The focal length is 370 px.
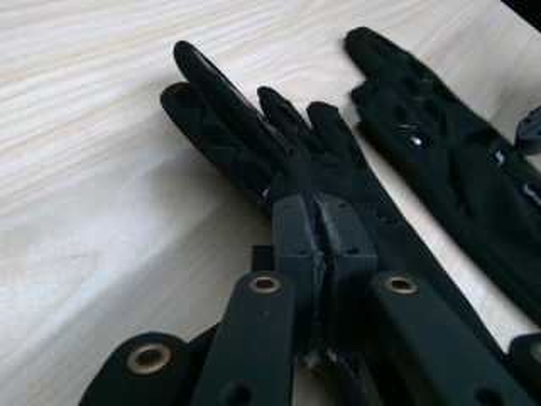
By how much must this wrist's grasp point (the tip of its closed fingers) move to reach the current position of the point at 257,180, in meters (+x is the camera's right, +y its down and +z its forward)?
(-0.016, -0.015, 0.014)

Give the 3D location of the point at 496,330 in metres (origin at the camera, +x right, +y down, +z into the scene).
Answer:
(0.109, 0.061, 0.173)

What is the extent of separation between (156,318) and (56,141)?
80 mm

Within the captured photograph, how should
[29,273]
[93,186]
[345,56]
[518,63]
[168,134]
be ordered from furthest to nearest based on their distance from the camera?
1. [518,63]
2. [345,56]
3. [168,134]
4. [93,186]
5. [29,273]

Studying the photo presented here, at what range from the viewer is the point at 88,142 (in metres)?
0.149

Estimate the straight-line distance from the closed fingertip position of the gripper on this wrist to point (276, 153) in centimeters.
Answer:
3.5

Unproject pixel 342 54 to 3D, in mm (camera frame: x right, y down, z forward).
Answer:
(47, -96, 237)

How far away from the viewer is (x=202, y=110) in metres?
0.131

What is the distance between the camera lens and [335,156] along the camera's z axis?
17.5 cm

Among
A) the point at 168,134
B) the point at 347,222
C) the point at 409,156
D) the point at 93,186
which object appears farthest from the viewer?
the point at 409,156

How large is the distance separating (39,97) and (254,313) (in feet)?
0.464

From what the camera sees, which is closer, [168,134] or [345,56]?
[168,134]

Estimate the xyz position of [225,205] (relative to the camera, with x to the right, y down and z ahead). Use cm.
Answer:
(-1.9, 0.1, 15.6)

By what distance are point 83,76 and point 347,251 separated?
14.5cm

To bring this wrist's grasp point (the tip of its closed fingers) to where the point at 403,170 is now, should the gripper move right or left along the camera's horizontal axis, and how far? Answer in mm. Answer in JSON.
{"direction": "right", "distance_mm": 61}

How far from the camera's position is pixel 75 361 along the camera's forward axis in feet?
0.374

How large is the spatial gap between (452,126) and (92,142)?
0.199 meters

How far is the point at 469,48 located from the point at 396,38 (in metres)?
0.080

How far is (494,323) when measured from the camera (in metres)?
0.174

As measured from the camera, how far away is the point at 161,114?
16.7cm

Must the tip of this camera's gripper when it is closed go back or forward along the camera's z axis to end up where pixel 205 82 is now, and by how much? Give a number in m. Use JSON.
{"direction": "forward", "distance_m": 0.030}

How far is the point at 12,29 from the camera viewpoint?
0.533 ft

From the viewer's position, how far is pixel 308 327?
0.270 feet

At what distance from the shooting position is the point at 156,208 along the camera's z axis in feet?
0.476

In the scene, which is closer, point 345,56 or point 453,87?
point 345,56

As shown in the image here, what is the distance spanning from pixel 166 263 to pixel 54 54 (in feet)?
0.355

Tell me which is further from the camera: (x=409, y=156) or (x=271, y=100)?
(x=409, y=156)
